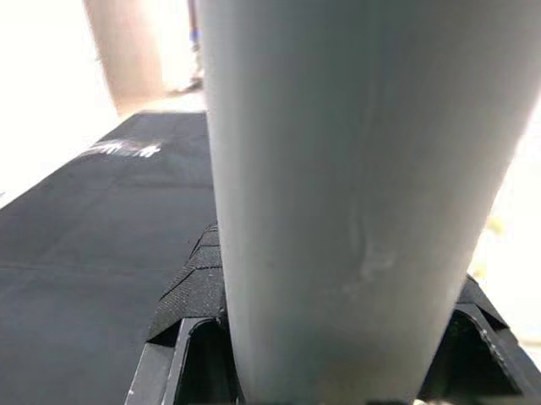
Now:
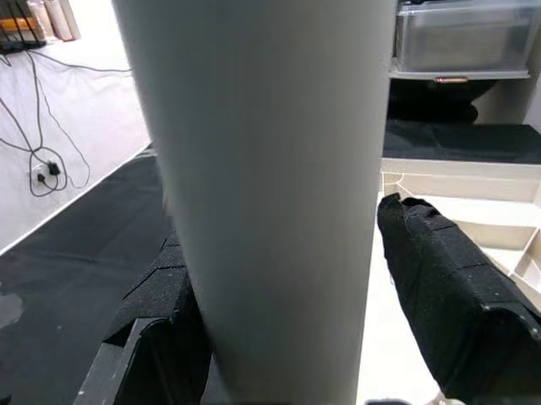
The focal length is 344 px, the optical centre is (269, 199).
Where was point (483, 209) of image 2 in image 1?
hidden
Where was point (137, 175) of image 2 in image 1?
[85, 174]
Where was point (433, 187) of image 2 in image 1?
hidden
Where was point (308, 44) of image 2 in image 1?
out of view
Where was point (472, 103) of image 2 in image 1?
hidden
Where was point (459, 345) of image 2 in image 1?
on the gripper
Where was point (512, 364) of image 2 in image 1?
on the gripper
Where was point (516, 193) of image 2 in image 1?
hidden
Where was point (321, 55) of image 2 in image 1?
out of view
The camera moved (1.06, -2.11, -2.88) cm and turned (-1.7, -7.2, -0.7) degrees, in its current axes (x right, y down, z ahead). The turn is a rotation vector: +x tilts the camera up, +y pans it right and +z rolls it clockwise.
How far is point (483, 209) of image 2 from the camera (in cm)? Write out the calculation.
In image 1: hidden, so can't triangulate
Depth by eye ≈ 45.1 cm
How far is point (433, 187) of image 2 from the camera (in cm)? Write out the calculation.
In image 1: hidden, so can't triangulate
Depth by eye ≈ 49.7 cm
